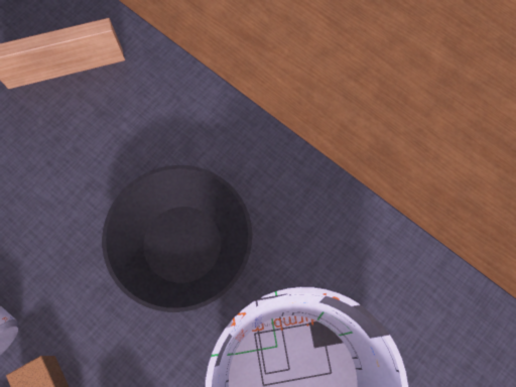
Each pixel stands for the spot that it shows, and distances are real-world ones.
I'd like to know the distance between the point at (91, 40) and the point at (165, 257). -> approximately 9 inches
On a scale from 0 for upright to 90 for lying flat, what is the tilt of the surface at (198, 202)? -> approximately 37 deg
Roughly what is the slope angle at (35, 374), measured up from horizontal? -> approximately 0 deg
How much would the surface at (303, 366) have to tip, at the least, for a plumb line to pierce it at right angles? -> approximately 0 deg
